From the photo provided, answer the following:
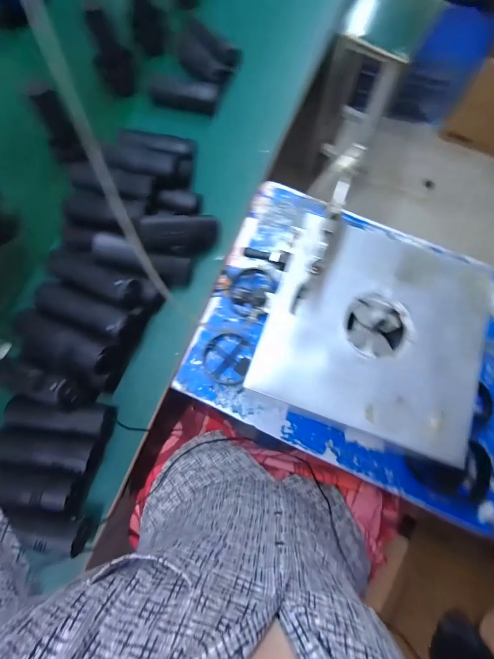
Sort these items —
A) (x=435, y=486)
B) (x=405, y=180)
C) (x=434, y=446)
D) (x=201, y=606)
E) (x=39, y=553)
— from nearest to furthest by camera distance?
(x=201, y=606)
(x=434, y=446)
(x=39, y=553)
(x=435, y=486)
(x=405, y=180)

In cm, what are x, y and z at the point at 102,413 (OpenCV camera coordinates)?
(-24.0, 14.0, 51.5)

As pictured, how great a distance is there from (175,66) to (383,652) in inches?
42.00

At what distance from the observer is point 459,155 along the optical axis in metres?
1.508

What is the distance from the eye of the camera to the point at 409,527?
88.4 centimetres

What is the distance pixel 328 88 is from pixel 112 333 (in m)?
1.262

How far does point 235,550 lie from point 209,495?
0.659ft

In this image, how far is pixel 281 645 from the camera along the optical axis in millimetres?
228

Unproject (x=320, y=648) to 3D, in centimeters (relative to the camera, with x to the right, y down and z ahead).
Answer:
(5.4, 23.5, 22.9)

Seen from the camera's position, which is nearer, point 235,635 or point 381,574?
point 235,635

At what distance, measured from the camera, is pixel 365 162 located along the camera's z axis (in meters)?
1.732

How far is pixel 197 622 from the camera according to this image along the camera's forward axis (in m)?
0.233

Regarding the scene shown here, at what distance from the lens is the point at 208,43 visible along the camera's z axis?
70.3 centimetres

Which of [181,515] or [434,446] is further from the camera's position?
[181,515]

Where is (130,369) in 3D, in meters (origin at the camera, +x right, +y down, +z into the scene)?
(-0.220, 0.076, 0.585)

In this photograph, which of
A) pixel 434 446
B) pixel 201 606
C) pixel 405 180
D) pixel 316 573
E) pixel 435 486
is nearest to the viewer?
pixel 201 606

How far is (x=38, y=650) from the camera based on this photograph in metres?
0.195

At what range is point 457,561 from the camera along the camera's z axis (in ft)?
2.205

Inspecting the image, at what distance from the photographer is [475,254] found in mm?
1589

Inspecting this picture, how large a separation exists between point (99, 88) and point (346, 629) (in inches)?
39.77

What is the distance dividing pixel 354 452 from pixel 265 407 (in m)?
0.176

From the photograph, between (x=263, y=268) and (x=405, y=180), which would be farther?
(x=405, y=180)

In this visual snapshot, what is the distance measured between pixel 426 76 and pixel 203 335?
5.647 ft
